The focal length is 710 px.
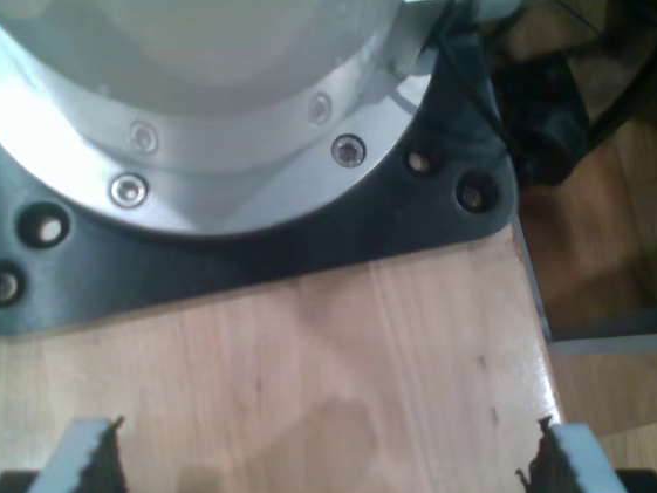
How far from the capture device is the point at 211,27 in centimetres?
11.6

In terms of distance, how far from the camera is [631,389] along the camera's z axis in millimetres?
968

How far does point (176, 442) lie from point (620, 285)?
920mm

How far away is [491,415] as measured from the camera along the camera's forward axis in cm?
19.1

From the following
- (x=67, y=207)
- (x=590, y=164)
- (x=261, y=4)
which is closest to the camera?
(x=261, y=4)

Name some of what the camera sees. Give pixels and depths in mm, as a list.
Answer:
- pale wooden tabletop (357,360): 188 mm
- black mounting plate (357,224): 188 mm

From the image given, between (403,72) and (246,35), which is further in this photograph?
(403,72)

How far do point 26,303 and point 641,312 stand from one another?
95.2cm

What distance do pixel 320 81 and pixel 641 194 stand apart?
0.967 meters

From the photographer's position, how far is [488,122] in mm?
194

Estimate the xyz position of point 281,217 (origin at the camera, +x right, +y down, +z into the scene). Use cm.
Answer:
(-1.1, -0.7, 17.5)

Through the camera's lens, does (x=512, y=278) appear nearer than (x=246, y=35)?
No

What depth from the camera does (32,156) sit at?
170 mm

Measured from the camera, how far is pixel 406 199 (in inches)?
7.51

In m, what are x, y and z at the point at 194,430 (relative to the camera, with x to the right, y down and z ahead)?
(-0.033, 0.046, 0.180)

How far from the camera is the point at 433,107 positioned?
195mm

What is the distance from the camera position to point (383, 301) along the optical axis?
0.626 ft

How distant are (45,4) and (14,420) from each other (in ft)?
0.354
